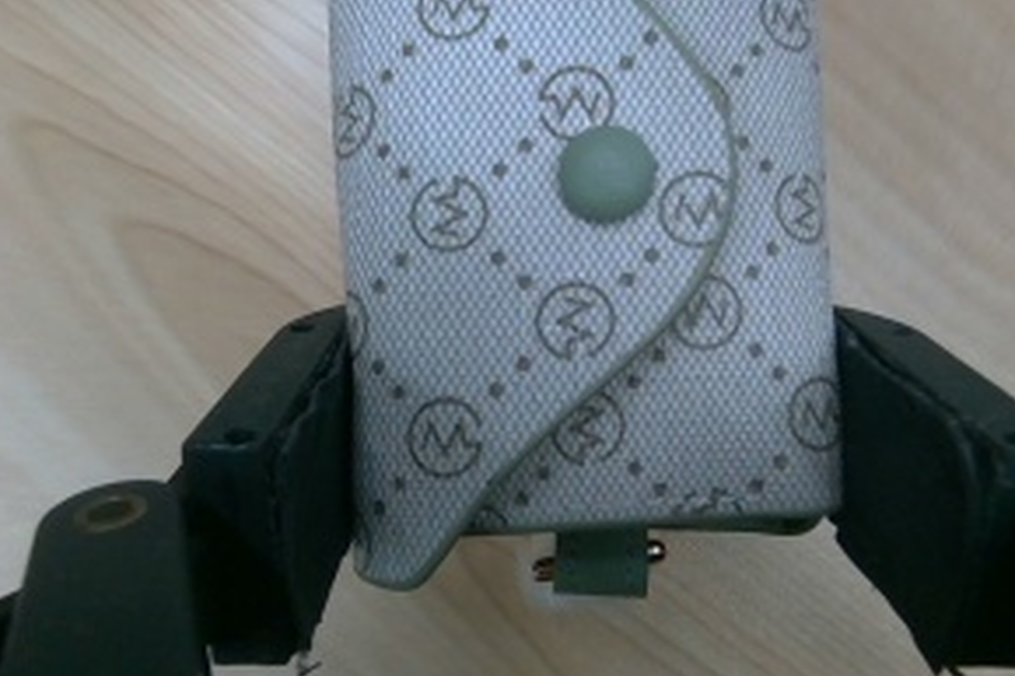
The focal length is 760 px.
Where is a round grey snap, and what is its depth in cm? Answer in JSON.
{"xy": [607, 173], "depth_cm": 8.1}
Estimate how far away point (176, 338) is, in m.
0.15
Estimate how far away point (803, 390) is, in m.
0.09
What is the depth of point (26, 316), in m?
0.15
